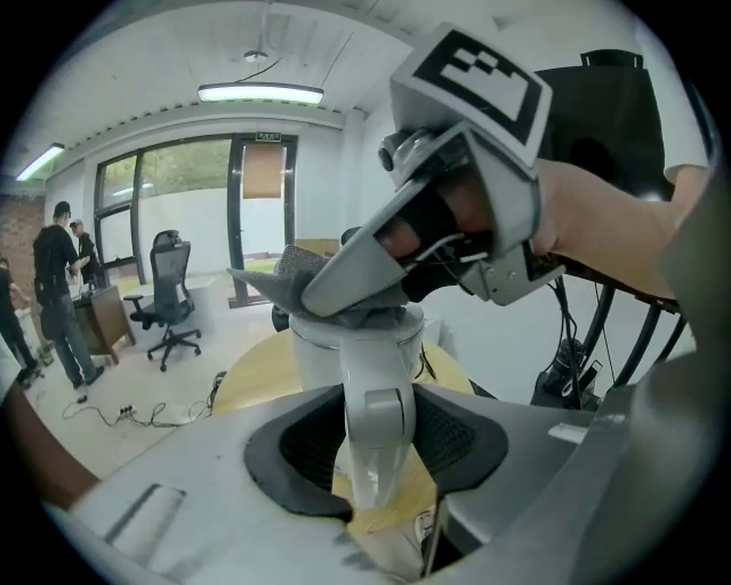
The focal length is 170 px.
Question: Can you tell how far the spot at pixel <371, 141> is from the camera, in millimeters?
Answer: roughly 1661 mm

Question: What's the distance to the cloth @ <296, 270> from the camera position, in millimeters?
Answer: roughly 128 mm

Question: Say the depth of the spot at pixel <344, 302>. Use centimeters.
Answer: roughly 12.0 cm

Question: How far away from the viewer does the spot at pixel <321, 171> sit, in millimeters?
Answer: roughly 2052 mm

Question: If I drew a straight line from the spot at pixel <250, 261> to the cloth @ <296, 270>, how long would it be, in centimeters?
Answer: roughly 267.4 cm

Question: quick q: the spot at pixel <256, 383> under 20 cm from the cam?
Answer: no

